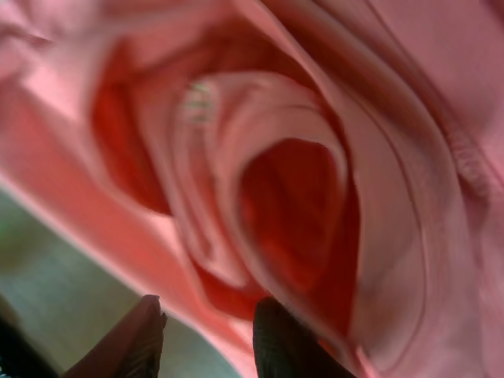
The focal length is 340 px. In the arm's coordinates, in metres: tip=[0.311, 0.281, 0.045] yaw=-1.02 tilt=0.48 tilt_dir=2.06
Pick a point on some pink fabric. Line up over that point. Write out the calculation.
Pink fabric: pixel (278, 148)
Going straight down, the gripper lands at: (267, 228)
Error right in the image ≈ 0.006 m
Error up in the image ≈ 0.039 m
Image right, in the arm's axes = (cos(yaw), sin(yaw)) = (cos(-1.02), sin(-1.02)) = (0.523, -0.852)
Image up, in the arm's axes = (-sin(yaw), cos(yaw)) = (0.852, 0.523)
Move = error right · image right + error up · image up = 0.006 · (0.523, -0.852) + 0.039 · (0.852, 0.523) = (0.036, 0.015) m
Target = tip + move = (0.311, 0.281) + (0.036, 0.015) = (0.347, 0.296) m
Distance to move = √(0.036² + 0.015²) = 0.039 m
Lined up before the move (within 0.02 m)? 0.039 ≥ 0.02, so no
